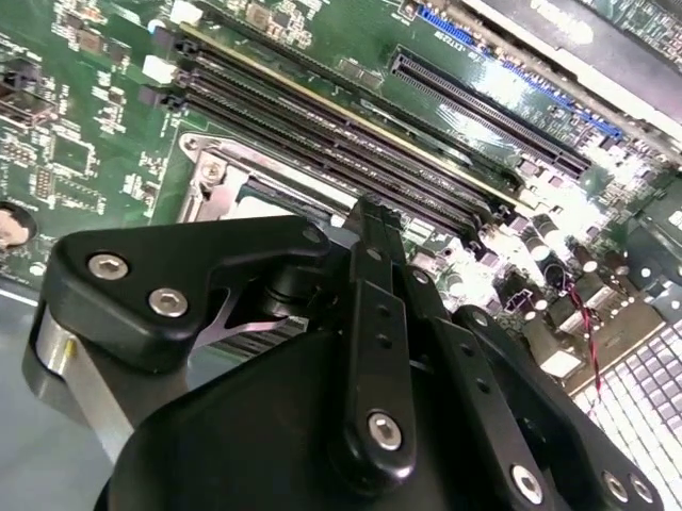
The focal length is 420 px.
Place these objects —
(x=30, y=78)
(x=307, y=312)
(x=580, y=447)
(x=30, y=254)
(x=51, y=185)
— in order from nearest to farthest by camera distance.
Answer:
(x=580, y=447), (x=307, y=312), (x=30, y=78), (x=51, y=185), (x=30, y=254)

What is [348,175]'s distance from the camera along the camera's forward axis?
0.178m

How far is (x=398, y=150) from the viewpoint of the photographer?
0.564 feet

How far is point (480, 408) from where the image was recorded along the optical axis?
0.075 metres

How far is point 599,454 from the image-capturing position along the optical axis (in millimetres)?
82

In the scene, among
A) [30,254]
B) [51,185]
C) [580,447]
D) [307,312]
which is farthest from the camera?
[30,254]

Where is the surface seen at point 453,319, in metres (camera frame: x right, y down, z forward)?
(0.032, 0.019, 0.118)

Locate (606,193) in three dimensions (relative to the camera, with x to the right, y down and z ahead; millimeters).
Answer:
(117, -26, 184)

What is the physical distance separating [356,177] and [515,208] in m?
0.068

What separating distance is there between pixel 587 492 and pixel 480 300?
0.489 ft

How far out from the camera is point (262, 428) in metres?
0.063

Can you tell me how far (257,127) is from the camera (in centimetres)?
16.7

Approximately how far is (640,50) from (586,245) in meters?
0.128

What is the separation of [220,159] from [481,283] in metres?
0.138

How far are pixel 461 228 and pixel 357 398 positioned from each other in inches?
5.47

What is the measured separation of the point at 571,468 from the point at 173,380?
76 millimetres

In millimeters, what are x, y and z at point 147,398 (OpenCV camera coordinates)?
(-31, 23, 67)

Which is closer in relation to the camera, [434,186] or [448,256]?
[434,186]

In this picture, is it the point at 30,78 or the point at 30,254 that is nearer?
the point at 30,78

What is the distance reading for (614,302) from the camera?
0.650ft

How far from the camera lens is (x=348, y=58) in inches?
6.13

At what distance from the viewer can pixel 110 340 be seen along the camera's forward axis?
6.9 cm

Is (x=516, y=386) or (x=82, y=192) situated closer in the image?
(x=516, y=386)
